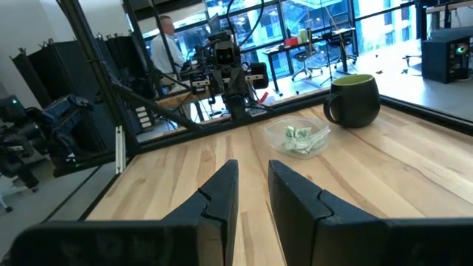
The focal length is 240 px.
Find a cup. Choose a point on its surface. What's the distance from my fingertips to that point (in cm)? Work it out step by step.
Where the fingertips would meet: pixel (258, 172), depth: about 10.9 cm
Cup: pixel (352, 104), depth: about 50.4 cm
Ahead = object depth - fingertip depth = 50.4 - 10.9 = 39.5 cm
Right of the fingertips: about 23.6 cm
Down from the fingertips: about -7.5 cm
Total distance = sqrt(ahead^2 + right^2 + down^2) = sqrt(39.5^2 + 23.6^2 + (-7.5)^2) = 46.6 cm
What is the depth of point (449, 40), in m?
2.842
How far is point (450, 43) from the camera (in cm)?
283.1
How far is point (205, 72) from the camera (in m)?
0.586
